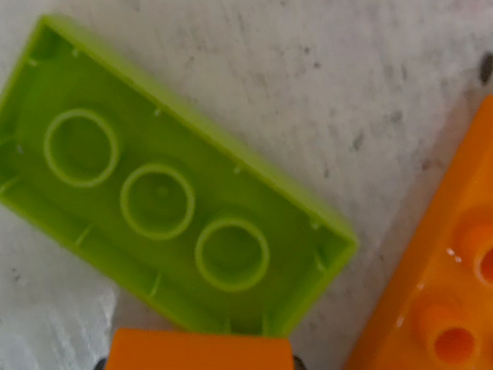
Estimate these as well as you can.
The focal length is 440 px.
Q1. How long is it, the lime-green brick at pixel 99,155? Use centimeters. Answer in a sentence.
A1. Physically, the lime-green brick at pixel 99,155 is about 6.7 centimeters in length.

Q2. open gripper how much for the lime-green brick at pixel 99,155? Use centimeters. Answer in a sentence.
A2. A grasp on the lime-green brick at pixel 99,155 requires a jaw opening of about 3.4 centimeters.

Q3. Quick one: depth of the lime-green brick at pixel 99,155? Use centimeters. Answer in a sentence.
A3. The depth at the lime-green brick at pixel 99,155 is 8.3 centimeters.

